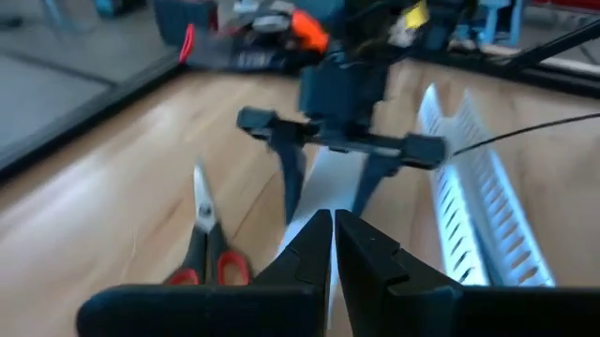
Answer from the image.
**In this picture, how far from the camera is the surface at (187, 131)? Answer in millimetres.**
382

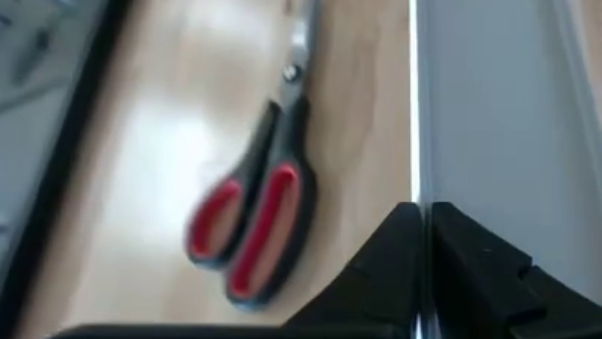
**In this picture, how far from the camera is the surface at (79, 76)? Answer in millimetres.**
421

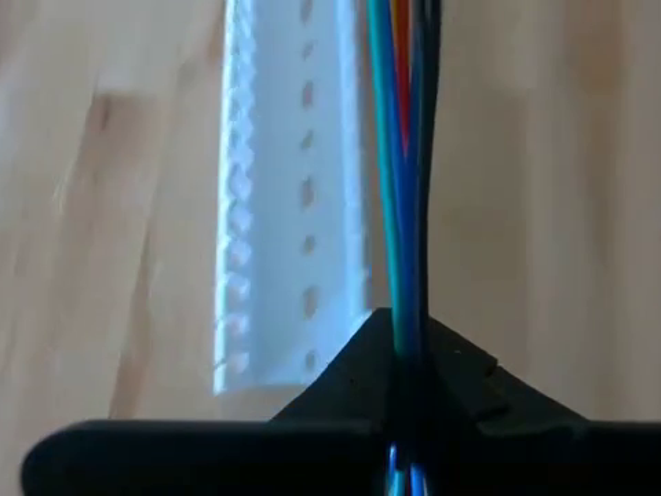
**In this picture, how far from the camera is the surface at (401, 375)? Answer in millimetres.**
81

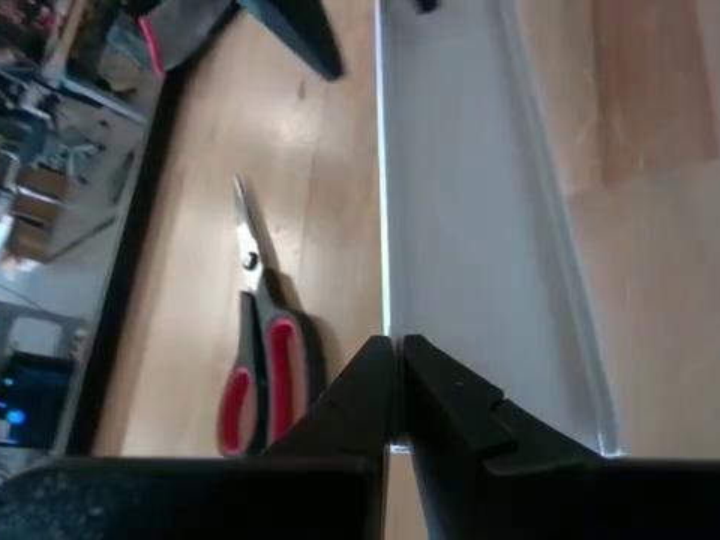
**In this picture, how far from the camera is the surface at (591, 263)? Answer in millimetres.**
149

